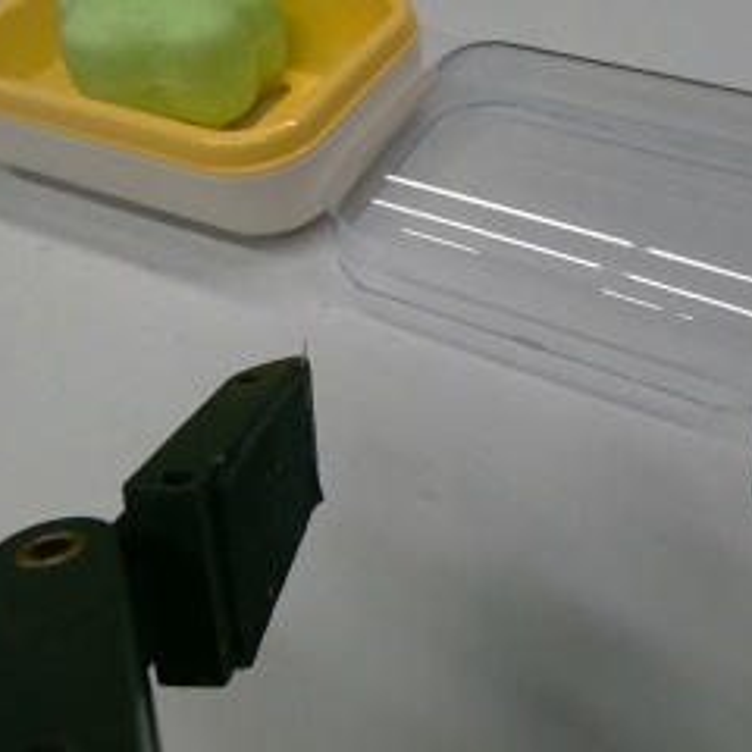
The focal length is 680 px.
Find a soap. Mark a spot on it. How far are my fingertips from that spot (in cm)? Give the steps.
Where the fingertips would meet: pixel (532, 415), depth ≈ 11.2 cm
Soap: pixel (177, 57), depth ≈ 18.6 cm
Forward = object depth - fingertip depth = 18.6 - 11.2 = 7.4 cm
Right of the fingertips ≈ -9.2 cm
Down from the fingertips ≈ -9.4 cm
Straight-line distance = √(forward² + right² + down²) = √(7.4² + (-9.2)² + (-9.4)²) = 15.1 cm
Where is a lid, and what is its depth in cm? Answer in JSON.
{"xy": [603, 208], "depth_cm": 19.8}
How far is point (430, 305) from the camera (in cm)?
17.8
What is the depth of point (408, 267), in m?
0.187
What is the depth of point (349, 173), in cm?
18.8
